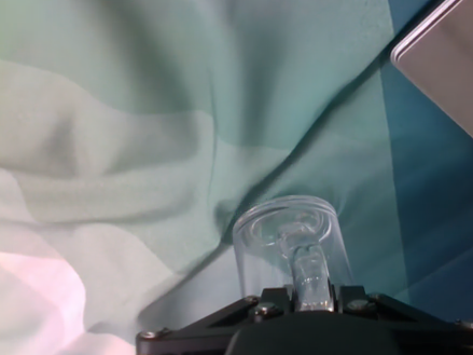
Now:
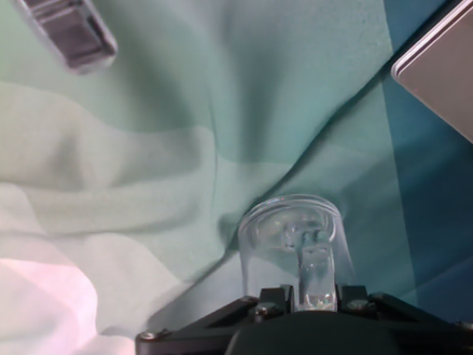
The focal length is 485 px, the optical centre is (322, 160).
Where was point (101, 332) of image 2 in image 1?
[89, 329]
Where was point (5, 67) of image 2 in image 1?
[6, 44]
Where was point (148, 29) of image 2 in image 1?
[152, 7]
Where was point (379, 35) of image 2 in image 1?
[381, 16]
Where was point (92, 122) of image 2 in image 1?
[90, 104]
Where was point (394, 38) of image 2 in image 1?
[396, 20]
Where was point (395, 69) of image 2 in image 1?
[395, 54]
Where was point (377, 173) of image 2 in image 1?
[374, 163]
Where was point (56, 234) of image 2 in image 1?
[46, 224]
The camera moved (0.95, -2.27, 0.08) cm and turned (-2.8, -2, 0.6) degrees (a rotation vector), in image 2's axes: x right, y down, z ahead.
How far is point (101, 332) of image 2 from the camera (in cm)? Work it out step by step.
Same point in image 1: (89, 329)
Lens distortion: small
Corrected for the turn = (89, 329) rotated by (2.8, 2, -0.6) degrees = (115, 303)
Parallax in y = 303 - 332 = -29 px
Pixels from centre = 303 - 160 = 143 px
Depth = (focal length × move down - pixels from centre × move ahead) / parallax = (485 × (-2.27) - 143 × 0.08) / (-29) = (-1100.95 - 11.44) / (-29) = -1112.39 / (-29) = 38.4 cm
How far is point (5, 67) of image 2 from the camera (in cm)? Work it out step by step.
Same point in image 1: (6, 44)
Lens distortion: small
Corrected for the turn = (6, 44) rotated by (2.8, 2, -0.6) degrees = (25, 25)
Parallax in y = 25 - 67 = -42 px
Pixels from centre = 25 - 160 = -135 px
Depth = (focal length × move down - pixels from centre × move ahead) / parallax = (485 × (-2.27) - (-135) × 0.08) / (-42) = (-1100.95 - (-10.8)) / (-42) = -1090.15 / (-42) = 26.0 cm
